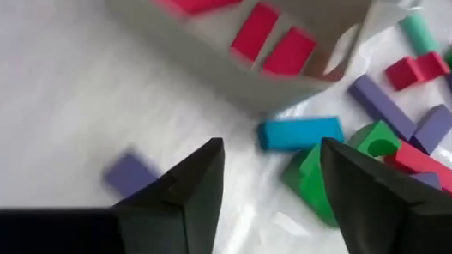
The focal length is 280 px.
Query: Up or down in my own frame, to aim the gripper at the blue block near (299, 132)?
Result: Down
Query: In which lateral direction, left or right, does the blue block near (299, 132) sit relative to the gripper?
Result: Right
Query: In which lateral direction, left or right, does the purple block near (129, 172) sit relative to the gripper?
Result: Left
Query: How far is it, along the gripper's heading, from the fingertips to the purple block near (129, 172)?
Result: About 6.0 cm
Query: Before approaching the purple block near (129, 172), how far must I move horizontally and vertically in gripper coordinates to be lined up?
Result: Left: 8.6 cm and down: 5.0 cm
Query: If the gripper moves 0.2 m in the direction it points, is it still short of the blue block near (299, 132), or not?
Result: No
